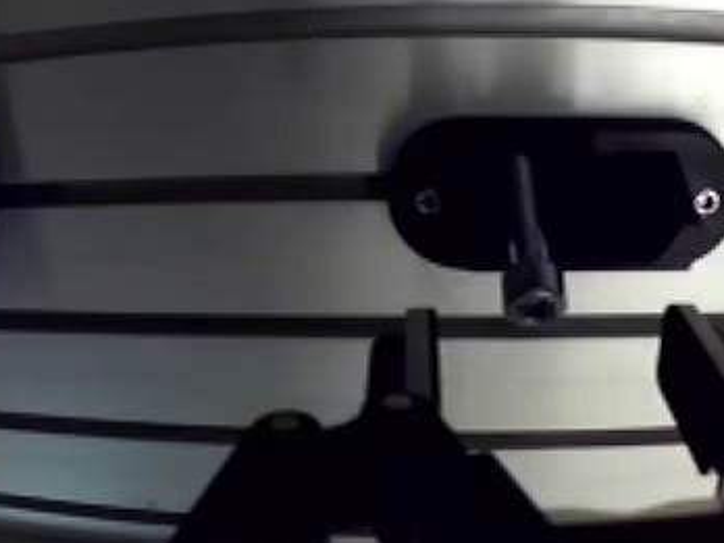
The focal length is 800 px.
Taking depth into account, what's the distance between the oval holder @ [637, 211] and the bolt @ [527, 248]?
A. 4.8 cm
B. 2.6 cm
=> A. 4.8 cm
Say which is more distant from the camera: the bolt @ [527, 248] or pixel [125, 34].
A. the bolt @ [527, 248]
B. pixel [125, 34]
=> B. pixel [125, 34]
If I'm looking through this camera, how far away is the oval holder @ [637, 211]?
A. 12.8 cm
B. 22.0 cm
C. 7.4 cm
=> B. 22.0 cm
What's the depth of pixel [283, 263] in this frame?
A. 25.3 cm
B. 9.2 cm
C. 42.0 cm
D. 15.2 cm
=> A. 25.3 cm
How much more remote from the camera is pixel [121, 323] than pixel [662, 80]?
A. 3.9 cm
B. 6.6 cm
=> B. 6.6 cm
State how much farther from the camera pixel [600, 327] is than pixel [240, 17].
A. 6.4 cm
B. 3.7 cm
=> B. 3.7 cm
Using depth, how far is pixel [167, 281] from pixel [240, 17]?
A. 15.7 cm
B. 9.1 cm
=> B. 9.1 cm
Work out how far pixel [167, 281] is from the camera's viewpoint.
A. 47.9 cm
B. 14.2 cm
C. 26.0 cm
D. 88.1 cm
=> C. 26.0 cm
